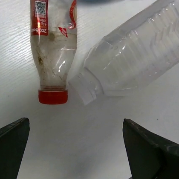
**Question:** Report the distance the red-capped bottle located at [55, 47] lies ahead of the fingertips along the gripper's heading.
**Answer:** Roughly 0.104 m.

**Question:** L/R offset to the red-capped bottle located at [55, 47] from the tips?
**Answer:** 0.028 m to the left, roughly.

